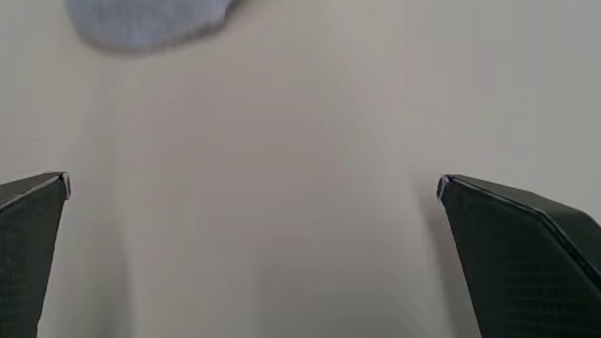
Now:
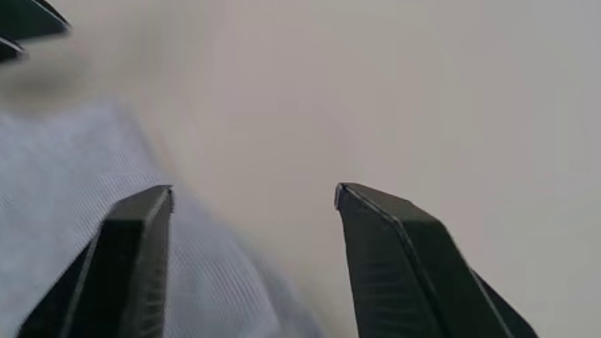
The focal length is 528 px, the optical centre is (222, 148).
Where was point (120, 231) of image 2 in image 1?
on the gripper
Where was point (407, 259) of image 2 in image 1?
on the gripper
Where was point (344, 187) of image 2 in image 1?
on the gripper
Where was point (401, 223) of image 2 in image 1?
on the gripper
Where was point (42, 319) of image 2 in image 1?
on the gripper
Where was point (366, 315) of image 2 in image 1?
on the gripper
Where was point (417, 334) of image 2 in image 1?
on the gripper
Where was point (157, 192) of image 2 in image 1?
on the gripper
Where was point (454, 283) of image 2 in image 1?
on the gripper
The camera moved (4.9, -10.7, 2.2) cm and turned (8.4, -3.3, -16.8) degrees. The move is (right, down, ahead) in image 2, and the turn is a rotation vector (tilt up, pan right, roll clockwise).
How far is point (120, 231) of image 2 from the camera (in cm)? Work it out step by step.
Match in image 1: it moves with the camera, so can't triangulate
Estimated depth: about 7.5 cm
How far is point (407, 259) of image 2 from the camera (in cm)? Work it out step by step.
Match in image 1: it moves with the camera, so can't triangulate
Estimated depth: about 6.9 cm
